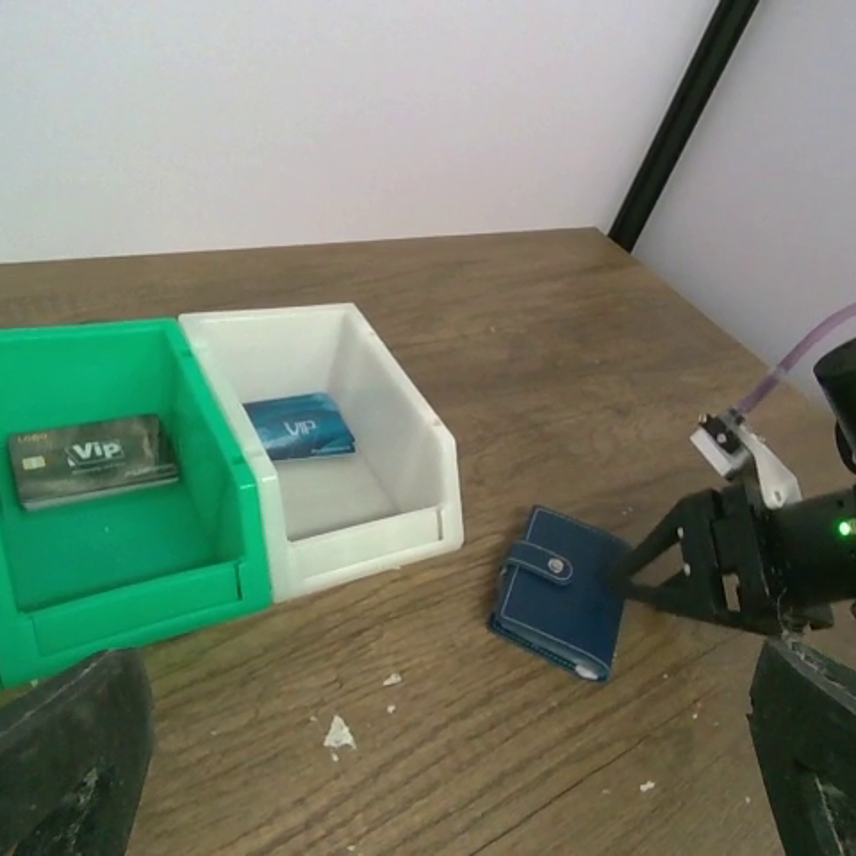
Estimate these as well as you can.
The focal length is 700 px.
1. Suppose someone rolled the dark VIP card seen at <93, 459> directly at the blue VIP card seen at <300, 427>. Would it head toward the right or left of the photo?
right
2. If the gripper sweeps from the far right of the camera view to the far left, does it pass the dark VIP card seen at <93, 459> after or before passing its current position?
after
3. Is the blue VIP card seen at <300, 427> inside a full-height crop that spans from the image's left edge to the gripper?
yes
